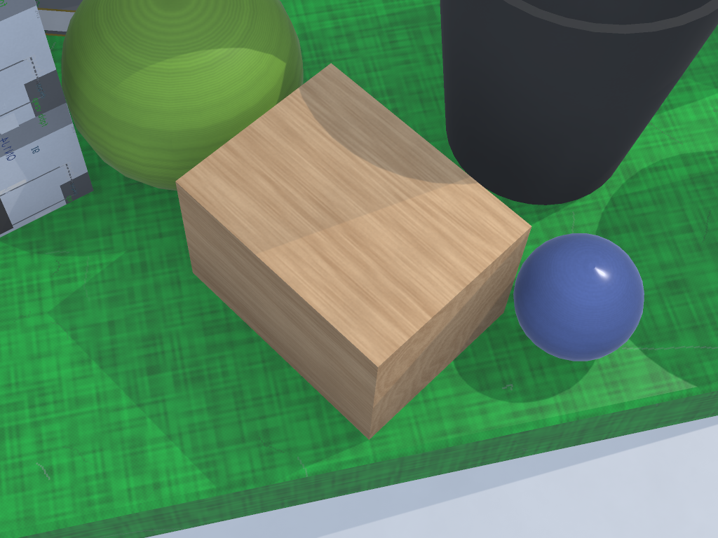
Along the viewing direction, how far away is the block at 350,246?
About 31.9 cm
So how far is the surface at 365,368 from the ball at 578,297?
About 7.0 cm
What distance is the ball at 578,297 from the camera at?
About 33.4 cm
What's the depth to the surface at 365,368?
About 30.9 cm
